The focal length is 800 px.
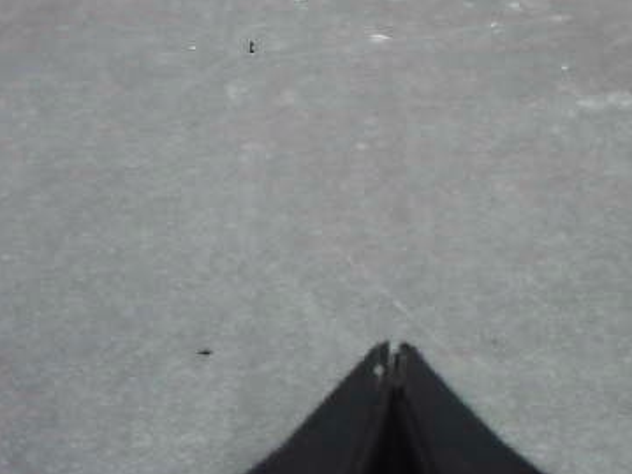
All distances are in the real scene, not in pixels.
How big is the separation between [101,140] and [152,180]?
0.151 feet

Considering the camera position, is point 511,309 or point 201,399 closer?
point 201,399

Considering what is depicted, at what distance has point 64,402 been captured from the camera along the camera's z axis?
0.264m

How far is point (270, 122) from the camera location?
399mm

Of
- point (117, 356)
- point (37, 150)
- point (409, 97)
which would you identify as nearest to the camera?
point (117, 356)

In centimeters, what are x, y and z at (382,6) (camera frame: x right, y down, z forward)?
(4.3, -15.0, 51.3)

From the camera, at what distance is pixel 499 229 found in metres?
0.325

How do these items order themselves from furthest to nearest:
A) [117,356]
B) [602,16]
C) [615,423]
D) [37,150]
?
1. [602,16]
2. [37,150]
3. [117,356]
4. [615,423]

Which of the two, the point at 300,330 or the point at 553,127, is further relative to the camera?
the point at 553,127

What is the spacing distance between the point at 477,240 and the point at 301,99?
0.141 m

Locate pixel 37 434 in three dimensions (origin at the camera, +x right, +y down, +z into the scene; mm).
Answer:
(-84, 60, 255)

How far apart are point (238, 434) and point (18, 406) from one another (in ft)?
0.233

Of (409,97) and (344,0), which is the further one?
(344,0)

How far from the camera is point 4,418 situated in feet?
0.856

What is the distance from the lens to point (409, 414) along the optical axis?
105 mm

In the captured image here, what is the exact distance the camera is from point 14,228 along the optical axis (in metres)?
0.337

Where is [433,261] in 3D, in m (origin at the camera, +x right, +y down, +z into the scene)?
(0.046, 0.010, 0.311)

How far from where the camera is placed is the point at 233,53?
46.0 centimetres

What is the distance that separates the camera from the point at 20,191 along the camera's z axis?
0.358 meters

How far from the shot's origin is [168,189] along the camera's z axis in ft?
1.166

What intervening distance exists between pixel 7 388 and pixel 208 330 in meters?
0.065

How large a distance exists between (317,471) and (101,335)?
210 mm
